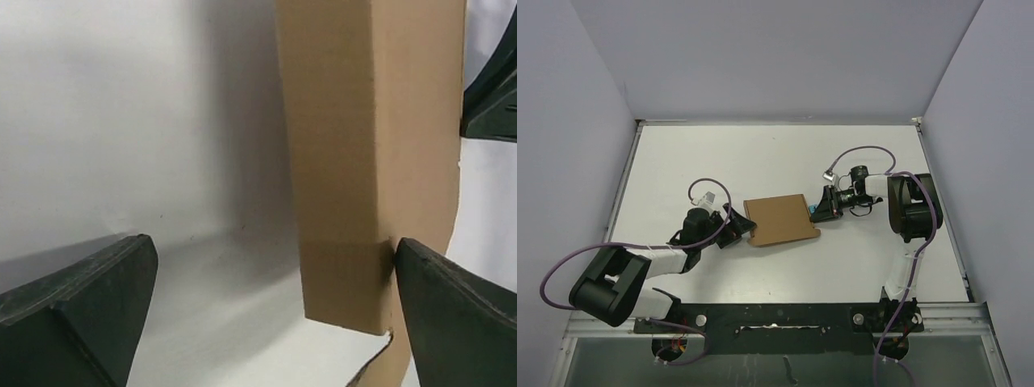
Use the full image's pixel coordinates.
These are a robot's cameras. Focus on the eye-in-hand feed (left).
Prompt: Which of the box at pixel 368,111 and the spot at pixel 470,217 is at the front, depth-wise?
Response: The box at pixel 368,111.

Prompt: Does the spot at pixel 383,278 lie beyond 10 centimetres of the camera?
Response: Yes.

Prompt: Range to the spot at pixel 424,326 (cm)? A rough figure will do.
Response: 12 centimetres.

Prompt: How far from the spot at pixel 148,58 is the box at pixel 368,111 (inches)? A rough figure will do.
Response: 3 inches.

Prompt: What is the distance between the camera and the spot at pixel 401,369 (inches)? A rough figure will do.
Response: 7 inches.

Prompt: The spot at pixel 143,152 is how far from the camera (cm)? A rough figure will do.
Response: 16 centimetres.

